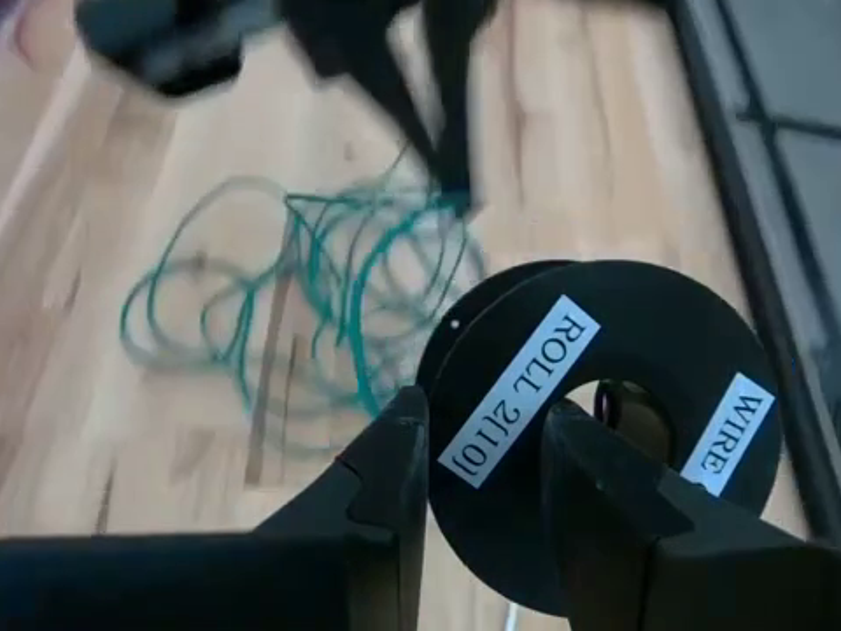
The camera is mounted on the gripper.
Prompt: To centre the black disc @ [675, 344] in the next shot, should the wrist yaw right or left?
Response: Right.

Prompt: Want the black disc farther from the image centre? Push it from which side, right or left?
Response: Left.

